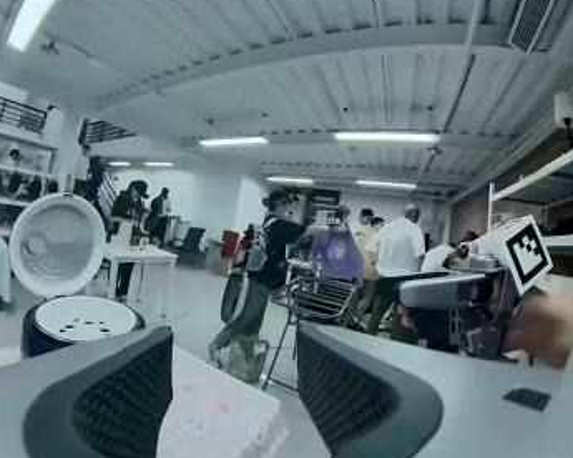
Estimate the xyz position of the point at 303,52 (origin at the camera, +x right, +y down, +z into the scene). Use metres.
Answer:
(0.203, -1.516, 1.904)

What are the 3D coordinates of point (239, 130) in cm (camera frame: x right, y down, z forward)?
(-76.2, -170.8, 407.2)

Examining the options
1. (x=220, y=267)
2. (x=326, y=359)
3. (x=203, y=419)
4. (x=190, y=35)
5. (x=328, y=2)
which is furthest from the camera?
(x=220, y=267)

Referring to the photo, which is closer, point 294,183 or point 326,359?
point 326,359

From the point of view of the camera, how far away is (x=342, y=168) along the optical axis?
4885mm

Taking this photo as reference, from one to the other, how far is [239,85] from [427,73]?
205.8 cm

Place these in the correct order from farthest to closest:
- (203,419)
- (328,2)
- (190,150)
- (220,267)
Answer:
1. (220,267)
2. (190,150)
3. (328,2)
4. (203,419)

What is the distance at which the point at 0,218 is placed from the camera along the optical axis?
6.321 ft

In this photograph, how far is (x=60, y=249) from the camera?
476mm

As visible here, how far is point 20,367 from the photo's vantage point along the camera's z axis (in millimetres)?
43

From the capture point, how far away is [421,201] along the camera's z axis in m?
4.858

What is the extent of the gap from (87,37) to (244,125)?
262.7 centimetres

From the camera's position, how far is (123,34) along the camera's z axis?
1687mm

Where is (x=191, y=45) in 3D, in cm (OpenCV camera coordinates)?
(-86.6, -182.7, 198.6)

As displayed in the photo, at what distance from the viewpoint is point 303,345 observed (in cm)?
10.1

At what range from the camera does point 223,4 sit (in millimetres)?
1491

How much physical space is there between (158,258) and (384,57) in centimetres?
304.2

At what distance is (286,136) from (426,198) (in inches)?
118.15

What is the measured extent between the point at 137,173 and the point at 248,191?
88.31 inches

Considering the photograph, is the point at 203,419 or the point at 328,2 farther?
the point at 328,2

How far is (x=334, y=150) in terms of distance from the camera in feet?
14.271

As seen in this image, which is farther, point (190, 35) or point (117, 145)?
point (117, 145)

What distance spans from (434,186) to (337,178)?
190.3 centimetres
